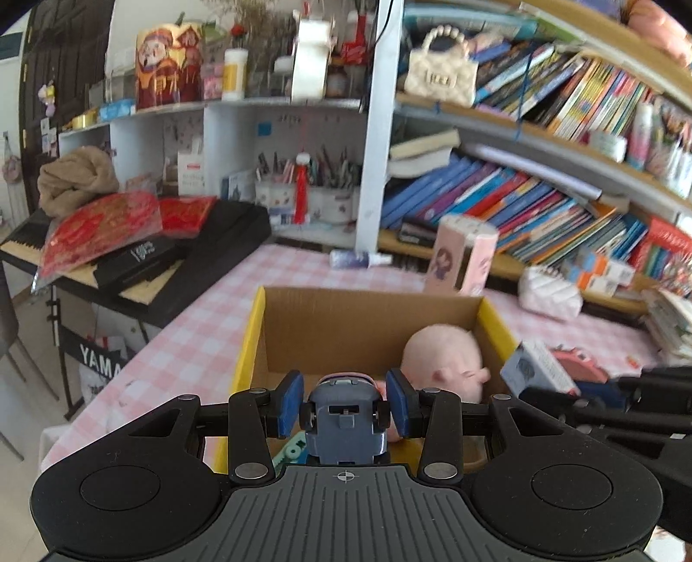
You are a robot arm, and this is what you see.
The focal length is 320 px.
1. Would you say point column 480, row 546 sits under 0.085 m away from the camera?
Yes.
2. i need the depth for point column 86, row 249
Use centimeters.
49.9
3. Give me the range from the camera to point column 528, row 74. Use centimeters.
42.0
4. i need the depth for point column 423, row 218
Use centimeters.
63.6
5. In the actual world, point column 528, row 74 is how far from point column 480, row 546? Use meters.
0.674
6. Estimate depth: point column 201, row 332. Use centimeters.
40.2
